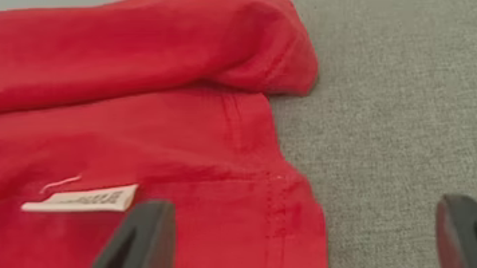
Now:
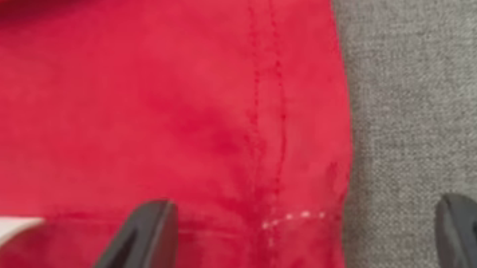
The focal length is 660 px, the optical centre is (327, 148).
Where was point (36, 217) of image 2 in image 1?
out of view
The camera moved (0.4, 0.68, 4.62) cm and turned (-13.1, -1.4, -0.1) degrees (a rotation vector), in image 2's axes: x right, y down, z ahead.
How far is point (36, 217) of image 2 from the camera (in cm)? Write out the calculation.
Same point in image 1: out of view, so can't triangulate
Estimated depth ≈ 11.7 cm
